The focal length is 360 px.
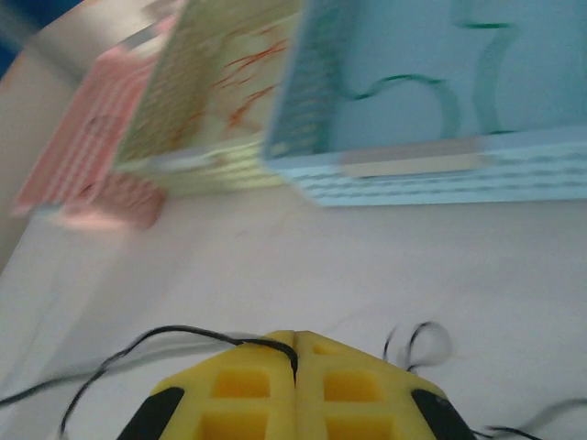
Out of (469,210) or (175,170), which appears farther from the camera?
(175,170)

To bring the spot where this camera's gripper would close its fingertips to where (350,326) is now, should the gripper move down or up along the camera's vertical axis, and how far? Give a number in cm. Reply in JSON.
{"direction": "down", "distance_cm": 4.2}

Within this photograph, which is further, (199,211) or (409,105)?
(199,211)

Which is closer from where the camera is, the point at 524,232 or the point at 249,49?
the point at 524,232

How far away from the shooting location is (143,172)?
36.3 cm

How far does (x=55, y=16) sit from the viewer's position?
67.4 cm

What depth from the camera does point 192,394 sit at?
62 millimetres

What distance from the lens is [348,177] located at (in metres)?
0.245

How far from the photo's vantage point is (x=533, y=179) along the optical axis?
20.2 cm

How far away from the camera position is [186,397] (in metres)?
0.062

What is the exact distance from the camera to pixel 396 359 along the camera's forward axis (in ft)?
0.756

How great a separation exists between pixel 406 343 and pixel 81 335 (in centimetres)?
37.3

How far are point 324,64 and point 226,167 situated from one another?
0.128 metres

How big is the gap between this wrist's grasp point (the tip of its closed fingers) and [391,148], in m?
0.141

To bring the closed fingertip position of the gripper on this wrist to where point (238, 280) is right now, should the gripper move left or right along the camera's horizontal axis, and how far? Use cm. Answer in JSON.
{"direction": "left", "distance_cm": 5.0}

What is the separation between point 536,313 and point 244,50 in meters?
0.461

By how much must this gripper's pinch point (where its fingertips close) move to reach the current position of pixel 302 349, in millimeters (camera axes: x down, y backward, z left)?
(-5, 15, -1)

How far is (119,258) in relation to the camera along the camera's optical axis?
0.445m

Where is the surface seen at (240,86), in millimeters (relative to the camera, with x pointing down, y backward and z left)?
(-172, -462, 65)

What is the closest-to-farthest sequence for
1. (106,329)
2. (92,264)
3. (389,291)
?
(389,291)
(106,329)
(92,264)

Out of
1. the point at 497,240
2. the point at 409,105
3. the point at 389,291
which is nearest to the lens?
the point at 497,240

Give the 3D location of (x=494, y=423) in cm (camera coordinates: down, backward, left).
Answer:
(10.9, -19.2, -10.9)

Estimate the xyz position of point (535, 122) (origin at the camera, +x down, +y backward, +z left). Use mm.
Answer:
(-68, -247, -169)

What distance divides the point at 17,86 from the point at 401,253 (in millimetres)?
829

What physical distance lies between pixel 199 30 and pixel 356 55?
23.9 cm

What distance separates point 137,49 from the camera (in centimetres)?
54.2

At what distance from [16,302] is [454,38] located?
26.24 inches
